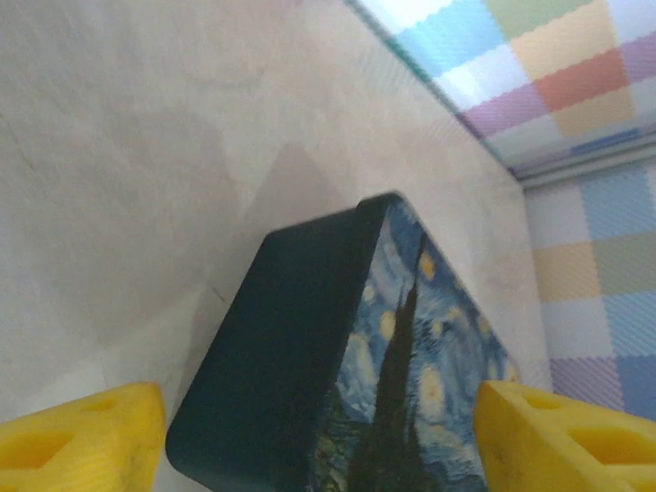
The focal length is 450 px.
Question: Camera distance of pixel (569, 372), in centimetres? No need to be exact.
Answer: Somewhere near 68 cm.

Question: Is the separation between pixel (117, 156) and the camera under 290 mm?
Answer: yes

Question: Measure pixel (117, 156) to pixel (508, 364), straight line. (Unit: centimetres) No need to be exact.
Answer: About 24 cm apart.

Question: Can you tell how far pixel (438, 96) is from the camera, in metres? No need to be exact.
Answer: Pixel (438, 96) sits about 0.53 m away.

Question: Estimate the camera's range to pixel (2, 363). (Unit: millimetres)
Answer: Roughly 132 mm.

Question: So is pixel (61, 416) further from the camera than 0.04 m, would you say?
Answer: yes

